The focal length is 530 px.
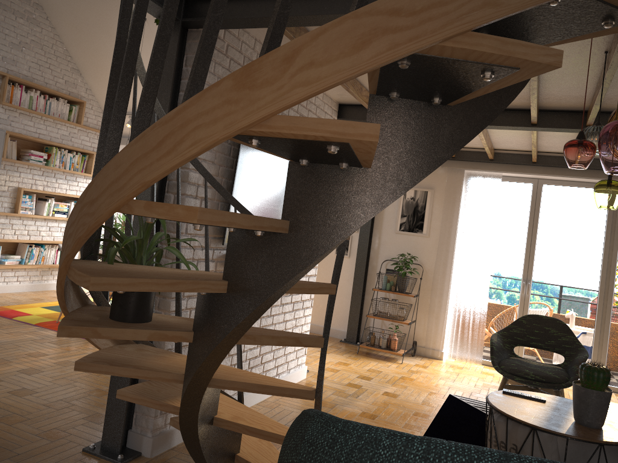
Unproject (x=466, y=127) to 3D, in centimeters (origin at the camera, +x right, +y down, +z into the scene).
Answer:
(49, -25, 167)

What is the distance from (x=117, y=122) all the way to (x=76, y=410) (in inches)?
96.8

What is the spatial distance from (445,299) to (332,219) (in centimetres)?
495

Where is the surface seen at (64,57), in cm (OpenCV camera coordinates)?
(-338, -209, 737)

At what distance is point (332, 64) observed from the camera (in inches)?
45.7

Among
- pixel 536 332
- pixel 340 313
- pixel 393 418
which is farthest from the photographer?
pixel 340 313

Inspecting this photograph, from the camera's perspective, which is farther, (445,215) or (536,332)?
(445,215)

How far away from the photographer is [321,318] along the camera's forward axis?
22.6 ft

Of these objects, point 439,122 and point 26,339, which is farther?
point 26,339

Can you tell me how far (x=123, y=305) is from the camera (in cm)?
200

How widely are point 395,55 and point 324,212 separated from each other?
62 centimetres

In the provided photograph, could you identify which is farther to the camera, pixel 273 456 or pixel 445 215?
pixel 445 215

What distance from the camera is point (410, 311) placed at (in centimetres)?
645

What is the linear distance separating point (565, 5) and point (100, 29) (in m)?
6.71

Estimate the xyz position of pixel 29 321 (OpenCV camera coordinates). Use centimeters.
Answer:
(-286, 116, 547)

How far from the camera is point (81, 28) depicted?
7.02 meters

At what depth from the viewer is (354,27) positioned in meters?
1.16

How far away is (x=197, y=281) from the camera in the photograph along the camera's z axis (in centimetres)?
172

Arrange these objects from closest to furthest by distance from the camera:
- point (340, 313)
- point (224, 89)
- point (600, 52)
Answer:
point (224, 89), point (600, 52), point (340, 313)

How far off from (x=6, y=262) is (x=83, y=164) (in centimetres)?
176

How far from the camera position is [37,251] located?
7349 millimetres

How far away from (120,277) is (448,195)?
17.3 ft

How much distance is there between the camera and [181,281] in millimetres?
1684
